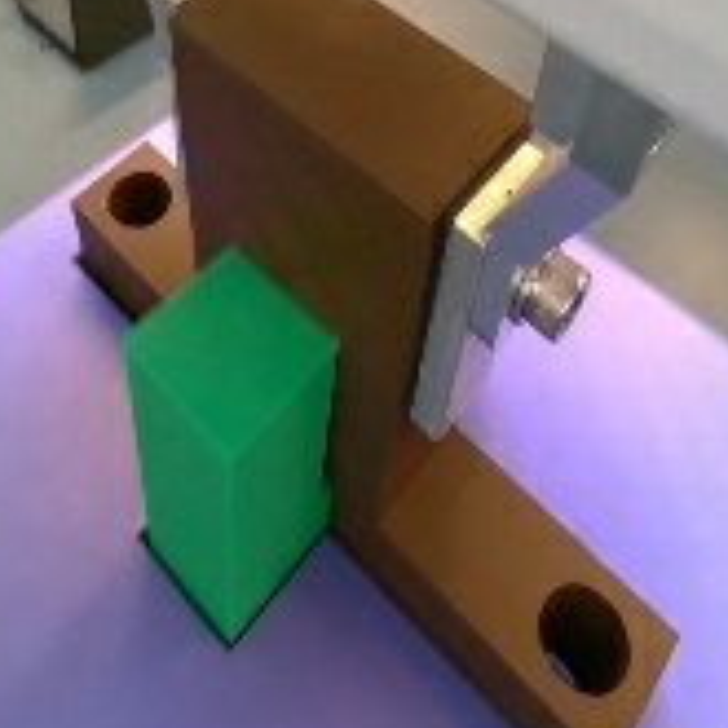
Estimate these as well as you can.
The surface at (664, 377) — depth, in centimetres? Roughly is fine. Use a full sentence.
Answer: From the lens, the surface at (664, 377) is about 22 centimeters away.
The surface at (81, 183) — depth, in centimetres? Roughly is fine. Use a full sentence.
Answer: From the lens, the surface at (81, 183) is about 23 centimeters away.
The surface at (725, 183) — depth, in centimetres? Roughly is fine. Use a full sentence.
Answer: From the lens, the surface at (725, 183) is about 38 centimeters away.
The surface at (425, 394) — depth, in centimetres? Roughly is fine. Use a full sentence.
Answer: From the lens, the surface at (425, 394) is about 14 centimeters away.
